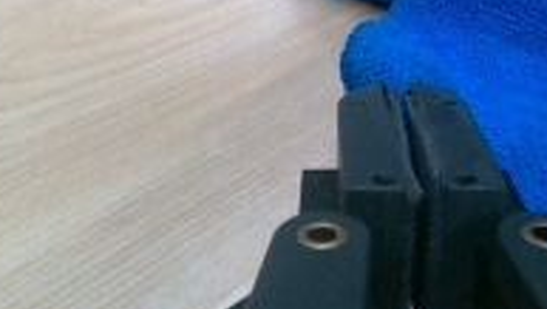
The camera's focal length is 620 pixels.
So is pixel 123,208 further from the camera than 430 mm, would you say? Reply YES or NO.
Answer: NO
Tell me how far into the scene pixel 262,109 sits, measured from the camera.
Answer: That's 189 mm.
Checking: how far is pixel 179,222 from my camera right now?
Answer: The camera is 171 mm from pixel 179,222.
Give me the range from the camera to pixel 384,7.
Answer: The depth is 209 mm.
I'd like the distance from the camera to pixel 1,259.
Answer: Approximately 167 mm.
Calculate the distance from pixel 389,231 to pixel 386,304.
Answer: Looks like 10 mm.
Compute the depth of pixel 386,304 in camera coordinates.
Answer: It's about 80 mm away.
